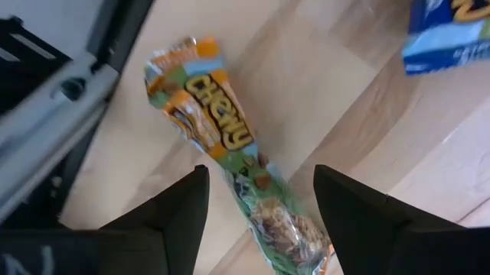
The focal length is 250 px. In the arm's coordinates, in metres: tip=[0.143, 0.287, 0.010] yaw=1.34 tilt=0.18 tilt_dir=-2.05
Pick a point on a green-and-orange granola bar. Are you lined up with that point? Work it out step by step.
Green-and-orange granola bar: pixel (222, 153)
Where the gripper would land: (268, 173)
Error right in the picture ~ -0.021 m
Error up in the picture ~ 0.010 m
Picture right, in the arm's axes = (cos(yaw), sin(yaw)) = (cos(1.34), sin(1.34)) = (0.229, 0.973)
Picture up, in the arm's axes = (-sin(yaw), cos(yaw)) = (-0.973, 0.229)
Move = error right * picture right + error up * picture up = -0.021 * (0.229, 0.973) + 0.010 * (-0.973, 0.229) = (-0.015, -0.018) m
New position = tip + move = (0.143, 0.287) + (-0.015, -0.018) = (0.128, 0.269) m
Distance to move = sqrt((-0.015)**2 + (-0.018)**2) = 0.023 m
Lined up (within 0.02 m)? 0.023 >= 0.02, so no
